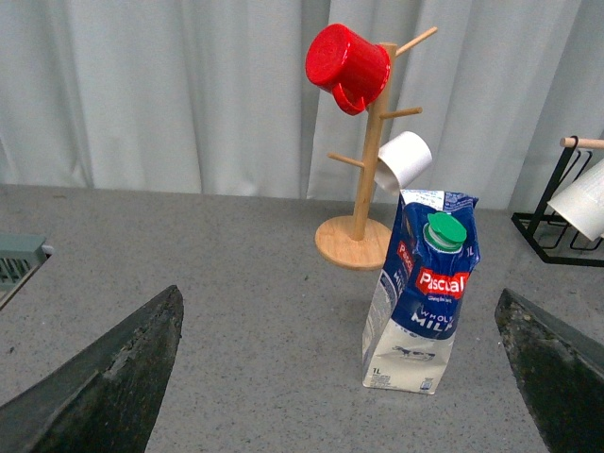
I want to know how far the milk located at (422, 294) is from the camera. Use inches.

11.4 in

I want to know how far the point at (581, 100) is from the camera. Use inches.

24.1 in

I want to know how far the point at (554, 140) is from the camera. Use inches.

25.9 in

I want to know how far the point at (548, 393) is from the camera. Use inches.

3.2 in

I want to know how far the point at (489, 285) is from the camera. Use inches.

21.1 in

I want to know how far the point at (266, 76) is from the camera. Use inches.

23.0 in

